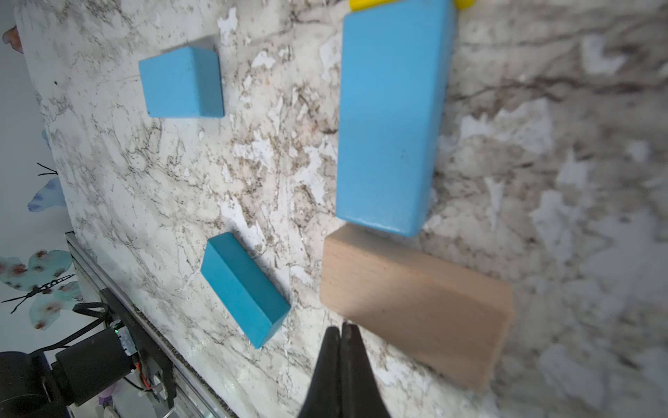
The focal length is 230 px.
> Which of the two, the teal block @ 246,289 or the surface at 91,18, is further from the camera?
The surface at 91,18
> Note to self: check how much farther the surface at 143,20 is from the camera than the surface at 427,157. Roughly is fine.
8 cm
